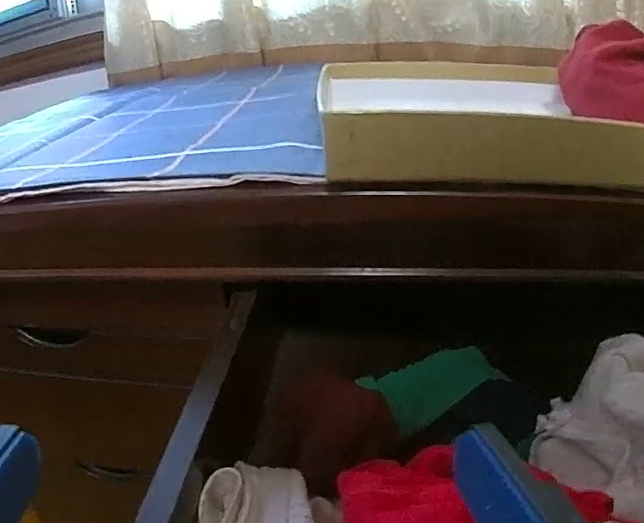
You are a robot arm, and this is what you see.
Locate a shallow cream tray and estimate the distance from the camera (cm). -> (548, 144), 20.2 centimeters
